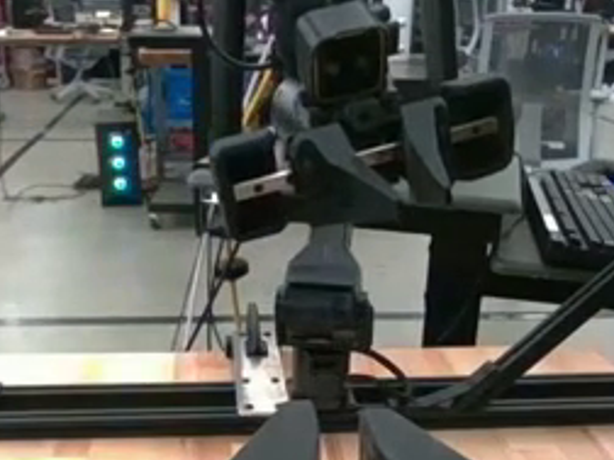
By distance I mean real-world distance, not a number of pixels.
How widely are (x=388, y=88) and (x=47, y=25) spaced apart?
4914mm

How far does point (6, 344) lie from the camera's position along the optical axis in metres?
2.824

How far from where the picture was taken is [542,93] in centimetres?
363.2

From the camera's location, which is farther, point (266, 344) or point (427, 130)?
point (266, 344)

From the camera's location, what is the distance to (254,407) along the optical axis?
2.495 ft

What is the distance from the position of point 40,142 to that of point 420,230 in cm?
506.4

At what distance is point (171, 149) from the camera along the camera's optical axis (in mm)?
4561

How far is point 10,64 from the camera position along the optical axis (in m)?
5.794

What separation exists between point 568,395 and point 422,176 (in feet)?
1.502

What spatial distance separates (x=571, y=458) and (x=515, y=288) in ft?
1.172

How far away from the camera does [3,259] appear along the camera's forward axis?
3655 mm

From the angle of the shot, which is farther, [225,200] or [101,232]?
[101,232]

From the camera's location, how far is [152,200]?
4.358 meters

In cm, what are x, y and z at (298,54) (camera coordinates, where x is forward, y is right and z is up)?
(50.6, -0.6, 10.9)

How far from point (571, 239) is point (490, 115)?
0.587 metres

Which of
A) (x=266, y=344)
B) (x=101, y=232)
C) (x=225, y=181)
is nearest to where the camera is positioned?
(x=225, y=181)

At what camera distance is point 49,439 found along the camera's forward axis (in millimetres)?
721

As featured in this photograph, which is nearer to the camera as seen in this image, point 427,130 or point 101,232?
point 427,130

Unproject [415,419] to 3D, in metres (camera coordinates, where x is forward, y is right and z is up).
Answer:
(0.761, 0.104, -0.185)

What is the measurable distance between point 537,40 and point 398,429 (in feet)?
12.261

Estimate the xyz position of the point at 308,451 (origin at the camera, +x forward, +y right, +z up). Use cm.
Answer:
(8.8, 0.0, -2.5)

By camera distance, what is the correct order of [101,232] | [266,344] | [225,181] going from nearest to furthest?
[225,181], [266,344], [101,232]

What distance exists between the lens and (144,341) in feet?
9.485
